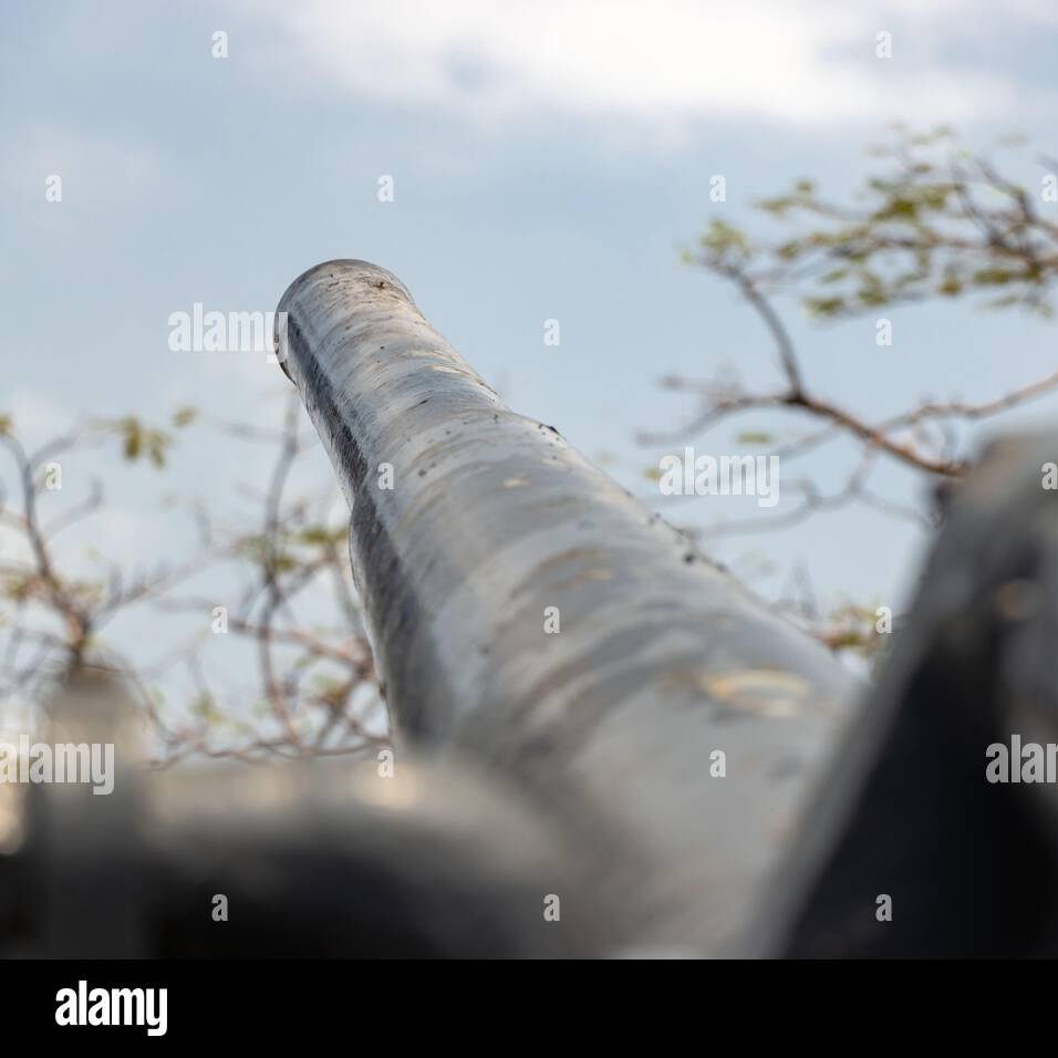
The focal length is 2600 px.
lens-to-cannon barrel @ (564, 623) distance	1.9 m.
